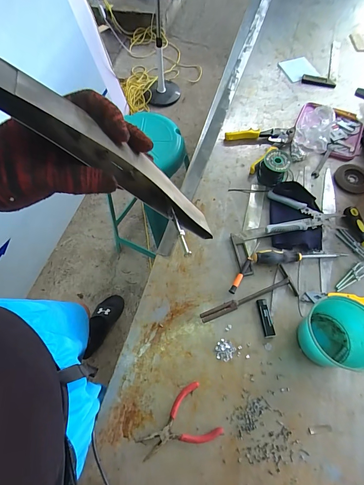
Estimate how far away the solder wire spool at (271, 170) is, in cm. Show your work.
Edges: (272, 150), (272, 187)
Actual span across the view ≈ 10.0 cm
Span in the image = 187 − 150 = 37 px
Focal length ≈ 280 px
Depth = focal length × actual span / span in the image = 280 × 10.0 / 37 = 75.7 cm
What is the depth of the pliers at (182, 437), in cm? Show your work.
Edges: (197, 381), (144, 461)
Actual span across the view ≈ 17.7 cm
Span in the image = √((197 − 144)² + (461 − 381)²) = 96 px
Depth = focal length × actual span / span in the image = 280 × 17.7 / 96 = 51.6 cm
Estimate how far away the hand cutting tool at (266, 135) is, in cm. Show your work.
Edges: (224, 137), (293, 135)
Actual span across the view ≈ 20.4 cm
Span in the image = √((293 − 224)² + (137 − 135)²) = 69 px
Depth = focal length × actual span / span in the image = 280 × 20.4 / 69 = 82.8 cm
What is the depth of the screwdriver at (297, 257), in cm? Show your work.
Edges: (251, 256), (346, 256)
Actual span across the view ≈ 22.1 cm
Span in the image = 346 − 251 = 95 px
Depth = focal length × actual span / span in the image = 280 × 22.1 / 95 = 65.1 cm
